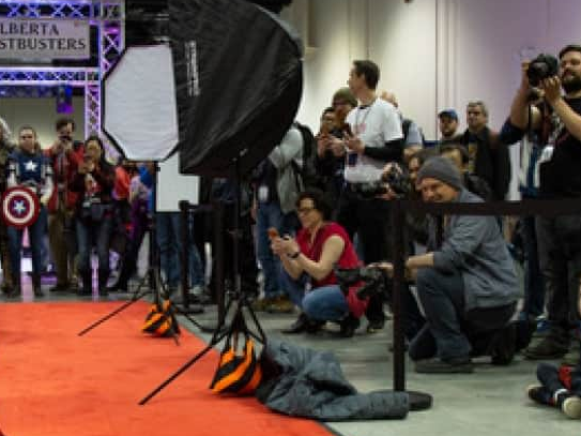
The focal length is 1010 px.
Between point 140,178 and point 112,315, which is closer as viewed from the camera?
point 112,315

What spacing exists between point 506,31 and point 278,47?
695 centimetres

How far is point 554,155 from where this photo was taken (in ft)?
17.7

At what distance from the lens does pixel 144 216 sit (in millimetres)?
10088

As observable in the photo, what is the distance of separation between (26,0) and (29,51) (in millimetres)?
882

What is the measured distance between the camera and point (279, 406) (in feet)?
13.8

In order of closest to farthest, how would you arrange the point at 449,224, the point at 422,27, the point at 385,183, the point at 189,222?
the point at 449,224
the point at 385,183
the point at 189,222
the point at 422,27

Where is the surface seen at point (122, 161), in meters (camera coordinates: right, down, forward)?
(-1.67, -0.56, 10.02)

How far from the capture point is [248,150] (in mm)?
4618

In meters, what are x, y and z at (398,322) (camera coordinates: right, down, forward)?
(0.44, 0.43, 4.17)

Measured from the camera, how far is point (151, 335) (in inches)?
259

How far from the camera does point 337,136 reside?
24.1 feet

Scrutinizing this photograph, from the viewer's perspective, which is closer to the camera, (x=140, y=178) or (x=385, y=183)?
(x=385, y=183)

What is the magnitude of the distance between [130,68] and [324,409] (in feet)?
11.0

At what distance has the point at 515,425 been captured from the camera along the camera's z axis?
4.00 meters

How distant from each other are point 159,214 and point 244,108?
15.3 ft

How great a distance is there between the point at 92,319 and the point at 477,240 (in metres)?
3.44

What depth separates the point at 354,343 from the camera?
6.25 metres

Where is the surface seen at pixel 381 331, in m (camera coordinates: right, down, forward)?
(0.60, 0.76, 6.79)

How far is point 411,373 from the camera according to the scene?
17.2ft

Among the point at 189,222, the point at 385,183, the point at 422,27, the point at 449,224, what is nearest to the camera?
the point at 449,224

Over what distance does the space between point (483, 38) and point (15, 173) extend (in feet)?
17.1

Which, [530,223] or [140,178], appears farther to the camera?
[140,178]
